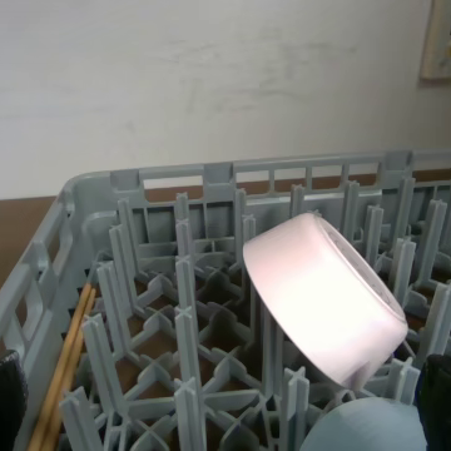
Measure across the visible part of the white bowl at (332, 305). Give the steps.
Real size ~ 9.9 cm
Edge pixels: (271, 231), (380, 364)
Apparent size = sqrt((380 - 271)**2 + (364 - 231)**2) = 172 px
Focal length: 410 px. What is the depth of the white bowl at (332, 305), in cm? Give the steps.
Depth = focal length * real size / apparent size = 410 * 9.9 / 172 = 23.6 cm
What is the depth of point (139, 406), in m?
0.268
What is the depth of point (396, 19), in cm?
54.5
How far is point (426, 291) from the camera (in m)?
0.371
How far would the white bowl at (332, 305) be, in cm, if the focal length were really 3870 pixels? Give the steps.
Depth = focal length * real size / apparent size = 3870 * 9.9 / 172 = 222.8 cm
